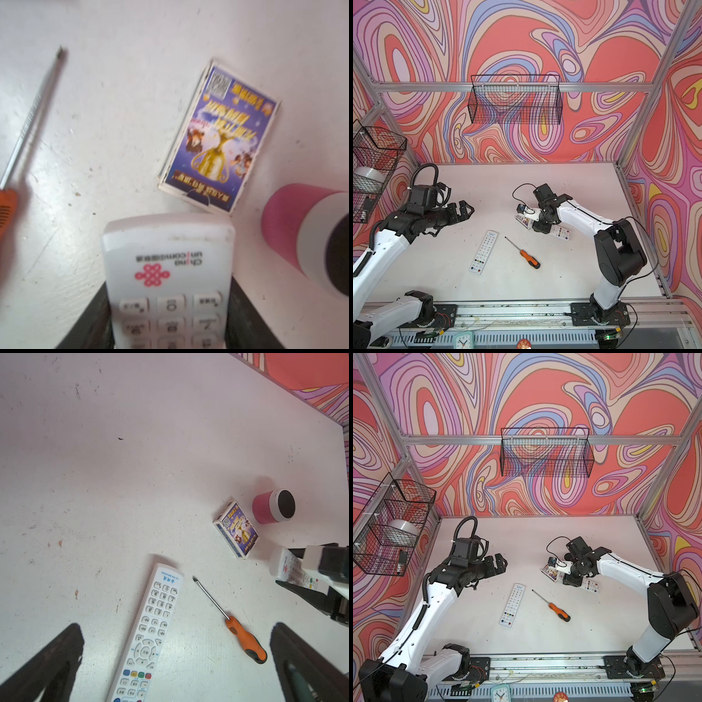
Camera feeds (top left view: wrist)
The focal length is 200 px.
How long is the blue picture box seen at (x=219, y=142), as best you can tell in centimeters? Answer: Approx. 8.8 cm.
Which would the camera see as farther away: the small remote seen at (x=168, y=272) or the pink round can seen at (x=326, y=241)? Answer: The pink round can.
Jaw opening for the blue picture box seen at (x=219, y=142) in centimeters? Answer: Approx. 5.9 cm.
